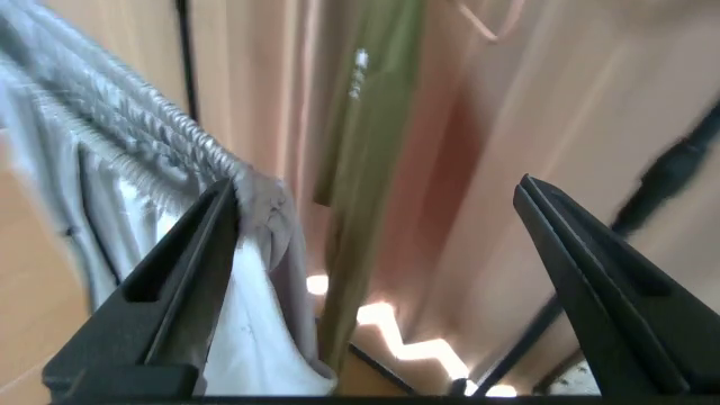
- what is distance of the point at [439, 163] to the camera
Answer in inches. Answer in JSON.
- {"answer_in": 25.5}
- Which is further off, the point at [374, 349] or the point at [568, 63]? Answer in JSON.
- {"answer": "point at [374, 349]"}
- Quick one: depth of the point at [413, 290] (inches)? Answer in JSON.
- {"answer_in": 34.2}
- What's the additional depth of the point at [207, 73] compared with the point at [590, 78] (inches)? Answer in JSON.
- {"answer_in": 13.3}
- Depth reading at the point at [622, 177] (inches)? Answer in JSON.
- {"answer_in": 20.6}
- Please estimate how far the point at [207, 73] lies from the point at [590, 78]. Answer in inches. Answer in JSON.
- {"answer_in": 29.1}
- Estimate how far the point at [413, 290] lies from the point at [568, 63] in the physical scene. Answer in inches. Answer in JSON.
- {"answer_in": 22.6}
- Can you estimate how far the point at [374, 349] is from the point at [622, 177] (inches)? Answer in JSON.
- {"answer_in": 25.9}
